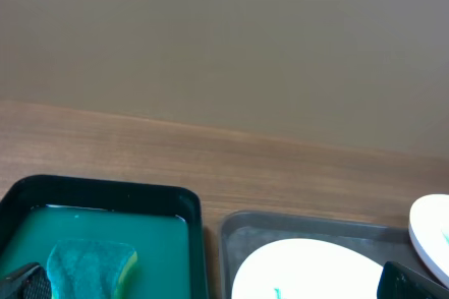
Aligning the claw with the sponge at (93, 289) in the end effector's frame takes 89 mm left and 119 mm down.
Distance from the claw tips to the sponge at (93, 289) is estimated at 183 mm.
